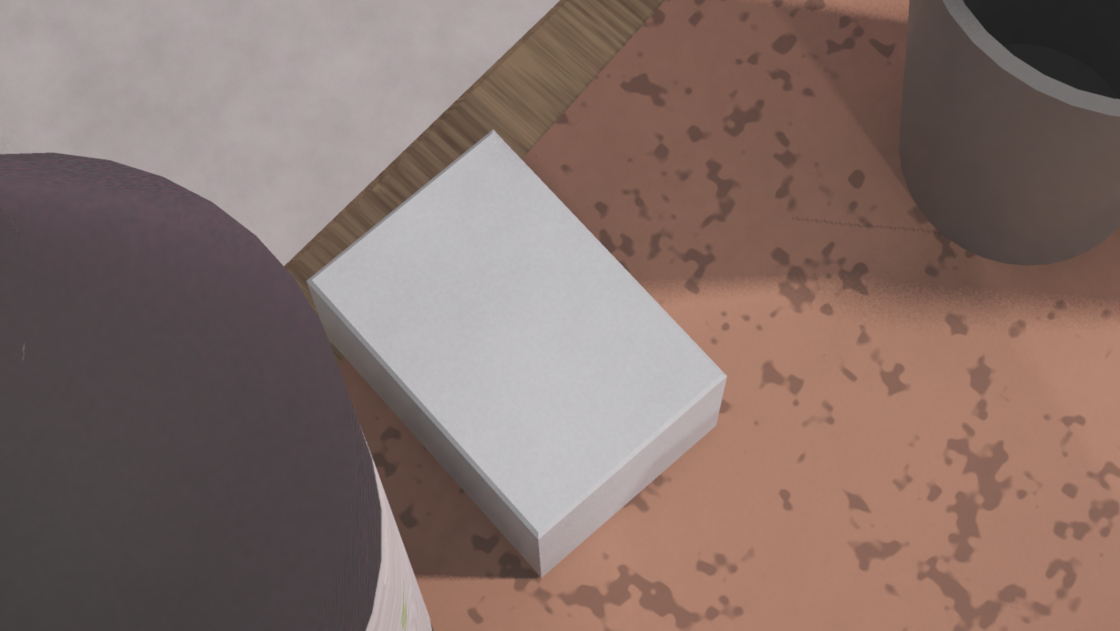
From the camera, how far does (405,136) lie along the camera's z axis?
1.42 meters

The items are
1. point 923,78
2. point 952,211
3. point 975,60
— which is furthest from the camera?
point 952,211

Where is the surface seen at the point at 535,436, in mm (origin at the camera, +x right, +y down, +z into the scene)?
(-4, 22, 396)

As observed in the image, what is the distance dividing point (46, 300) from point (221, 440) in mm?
29

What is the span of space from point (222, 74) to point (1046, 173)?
1106 mm

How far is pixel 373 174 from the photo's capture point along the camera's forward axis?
1413mm

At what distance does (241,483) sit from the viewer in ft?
0.72

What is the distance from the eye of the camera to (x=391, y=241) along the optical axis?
1.339 ft

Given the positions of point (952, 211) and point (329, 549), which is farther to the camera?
point (952, 211)

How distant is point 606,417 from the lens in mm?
397

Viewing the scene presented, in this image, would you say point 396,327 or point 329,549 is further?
point 396,327

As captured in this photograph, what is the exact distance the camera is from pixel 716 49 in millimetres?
459

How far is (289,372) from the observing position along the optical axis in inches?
9.10

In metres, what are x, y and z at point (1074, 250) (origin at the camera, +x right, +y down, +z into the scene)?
(0.103, -0.013, 0.435)

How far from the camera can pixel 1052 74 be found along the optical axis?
17.80 inches

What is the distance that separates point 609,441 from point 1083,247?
4.32 inches

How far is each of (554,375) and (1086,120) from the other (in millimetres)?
107
